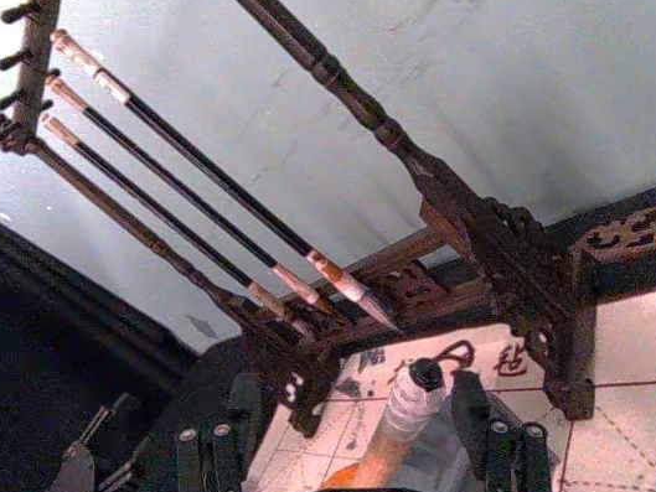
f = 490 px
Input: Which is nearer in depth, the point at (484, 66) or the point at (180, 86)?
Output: The point at (484, 66)
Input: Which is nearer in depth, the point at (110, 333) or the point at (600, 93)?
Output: The point at (600, 93)
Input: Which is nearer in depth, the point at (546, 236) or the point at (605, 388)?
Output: The point at (605, 388)
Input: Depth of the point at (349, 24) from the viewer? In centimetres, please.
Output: 31.8 cm
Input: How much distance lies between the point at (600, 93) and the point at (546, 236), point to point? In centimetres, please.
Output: 9.2 cm
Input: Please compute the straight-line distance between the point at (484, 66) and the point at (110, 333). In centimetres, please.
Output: 91.8 cm
